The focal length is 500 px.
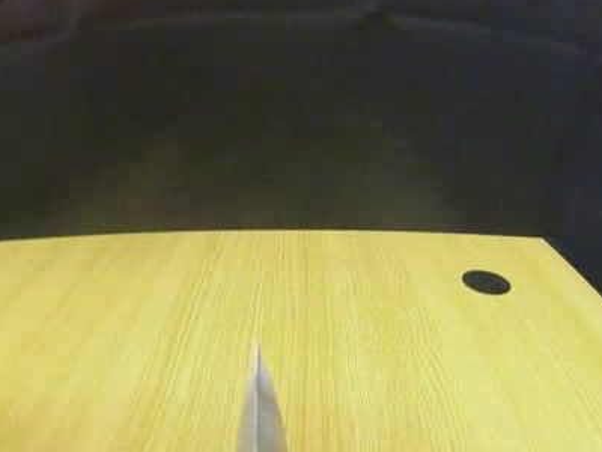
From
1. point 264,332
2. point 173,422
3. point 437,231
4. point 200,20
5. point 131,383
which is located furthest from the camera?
point 437,231

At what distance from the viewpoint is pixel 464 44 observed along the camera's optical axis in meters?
0.485

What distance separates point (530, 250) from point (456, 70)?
10.79 inches

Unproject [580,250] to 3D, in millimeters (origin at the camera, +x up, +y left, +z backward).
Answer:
(-16, -409, -626)

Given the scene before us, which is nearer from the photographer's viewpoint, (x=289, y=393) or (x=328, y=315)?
(x=289, y=393)

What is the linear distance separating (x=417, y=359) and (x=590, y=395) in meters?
0.156

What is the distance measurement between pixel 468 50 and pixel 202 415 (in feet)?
1.617

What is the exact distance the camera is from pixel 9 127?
1.667 feet

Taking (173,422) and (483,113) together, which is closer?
(173,422)

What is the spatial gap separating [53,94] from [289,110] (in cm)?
26.9

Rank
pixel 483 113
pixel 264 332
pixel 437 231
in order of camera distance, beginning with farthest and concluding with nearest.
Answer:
pixel 437 231 → pixel 483 113 → pixel 264 332

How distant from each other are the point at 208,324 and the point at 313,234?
23.7cm

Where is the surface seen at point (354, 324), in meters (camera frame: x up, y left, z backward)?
(-0.098, -0.049, -0.421)

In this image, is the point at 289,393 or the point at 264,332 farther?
the point at 264,332

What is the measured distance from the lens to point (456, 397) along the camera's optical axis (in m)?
0.328

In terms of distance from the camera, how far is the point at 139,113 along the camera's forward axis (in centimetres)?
51.9

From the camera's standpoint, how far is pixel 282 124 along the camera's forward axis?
1.762ft

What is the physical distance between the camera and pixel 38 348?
1.241 feet

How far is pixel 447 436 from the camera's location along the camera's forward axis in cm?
28.9

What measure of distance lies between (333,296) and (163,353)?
17.8 cm

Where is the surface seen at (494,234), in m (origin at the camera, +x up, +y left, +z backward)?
(-0.001, -0.263, -0.625)

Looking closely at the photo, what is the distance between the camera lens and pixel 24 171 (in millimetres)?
546

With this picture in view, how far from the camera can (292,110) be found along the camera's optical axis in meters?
0.528
